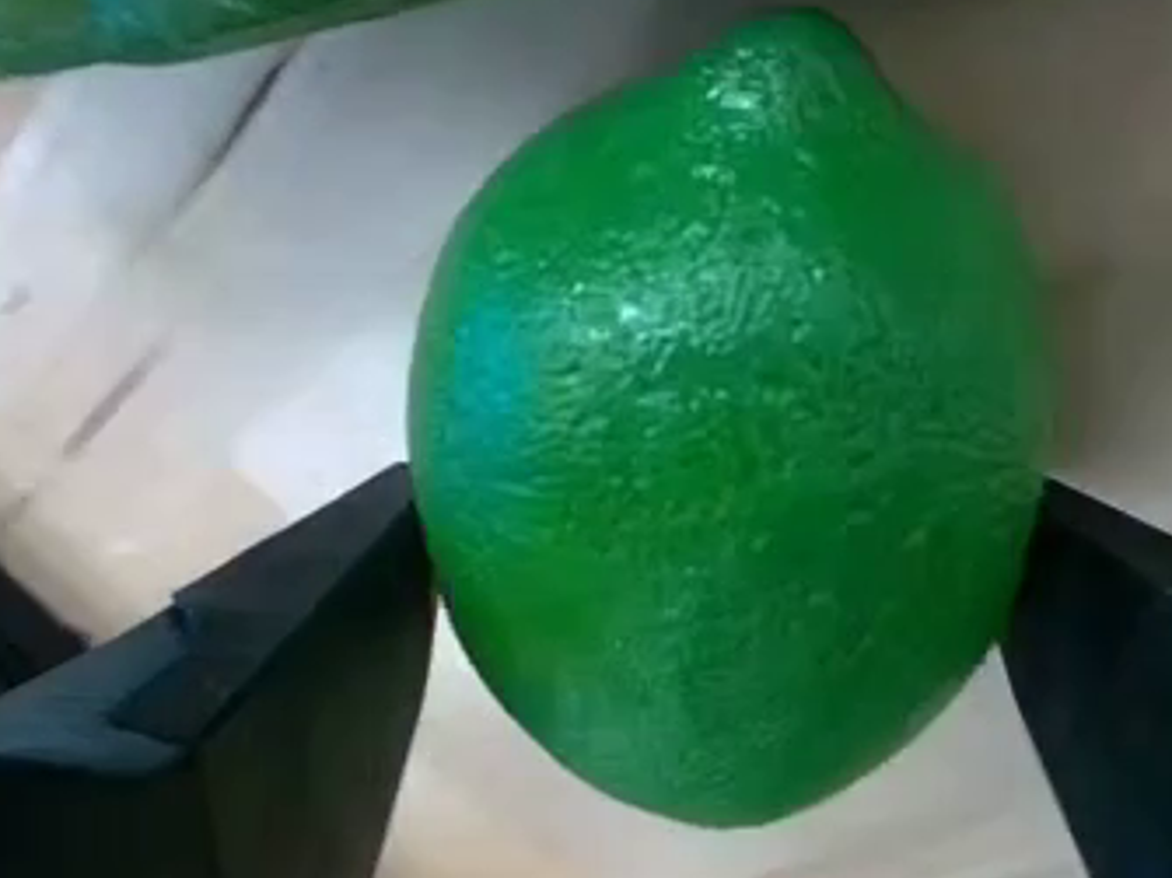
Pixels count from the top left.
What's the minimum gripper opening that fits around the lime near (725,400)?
approximately 5.2 centimetres
